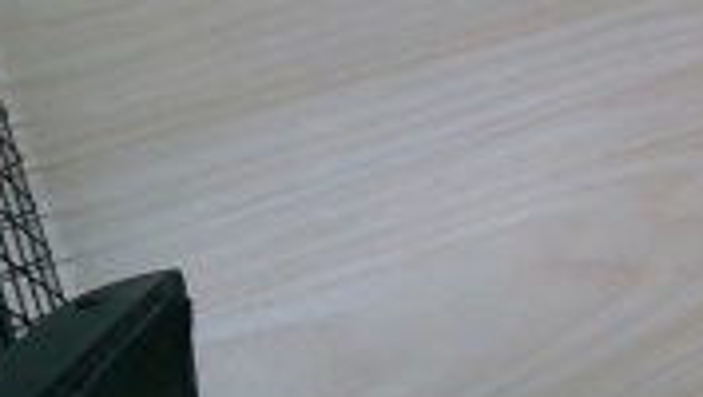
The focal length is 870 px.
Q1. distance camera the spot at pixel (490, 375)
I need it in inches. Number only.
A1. 9.1

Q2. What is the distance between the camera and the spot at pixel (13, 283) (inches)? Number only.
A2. 9.0

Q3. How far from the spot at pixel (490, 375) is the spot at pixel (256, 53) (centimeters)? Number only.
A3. 11.2

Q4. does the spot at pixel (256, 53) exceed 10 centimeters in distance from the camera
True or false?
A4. true

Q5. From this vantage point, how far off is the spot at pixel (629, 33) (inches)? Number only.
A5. 10.4

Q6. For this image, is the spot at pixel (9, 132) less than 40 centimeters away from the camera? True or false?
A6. true

